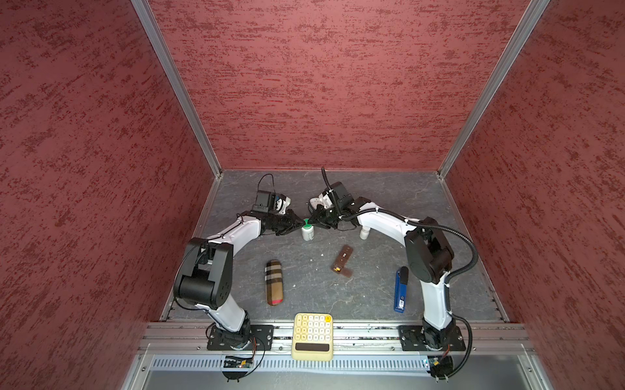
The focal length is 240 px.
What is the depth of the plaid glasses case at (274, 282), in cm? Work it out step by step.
Opposite edges: (273, 259), (276, 305)
True span ≈ 16.2 cm
Span in the image = √((276 − 273)² + (305 − 259)²) = 46 px
Distance = focal length × true span ÷ span in the image = 240 × 16.2 ÷ 46 = 84.5 cm
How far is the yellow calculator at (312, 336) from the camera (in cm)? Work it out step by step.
Opposite edges: (292, 336), (333, 336)
True span ≈ 12.9 cm
Span in the image = 333 − 292 = 41 px
Distance = focal length × true span ÷ span in the image = 240 × 12.9 ÷ 41 = 75.5 cm
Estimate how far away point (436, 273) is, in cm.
53.5
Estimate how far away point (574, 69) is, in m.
0.623
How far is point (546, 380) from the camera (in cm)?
70.0
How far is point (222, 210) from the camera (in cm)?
108.9
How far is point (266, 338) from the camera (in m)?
0.753
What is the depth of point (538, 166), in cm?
72.7
